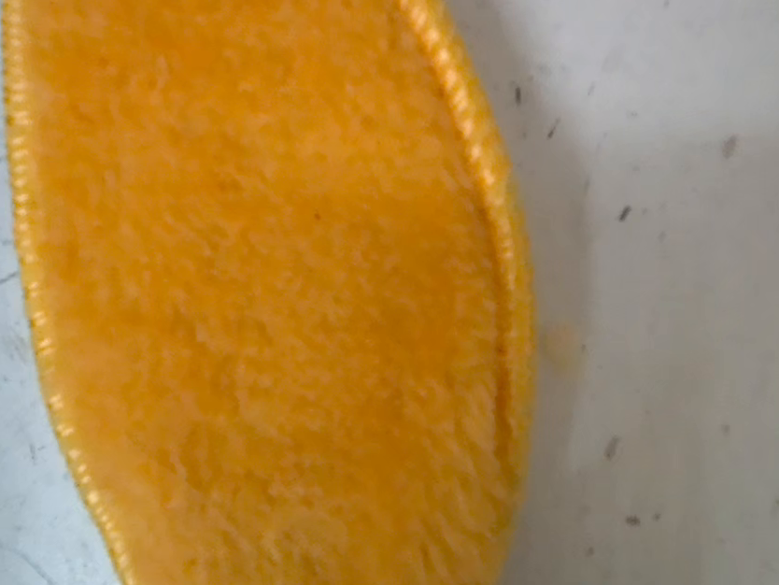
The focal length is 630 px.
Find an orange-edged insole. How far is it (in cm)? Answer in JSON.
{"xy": [276, 250], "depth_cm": 8.9}
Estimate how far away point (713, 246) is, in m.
0.090
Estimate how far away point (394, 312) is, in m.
0.089
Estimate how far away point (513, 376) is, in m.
0.089
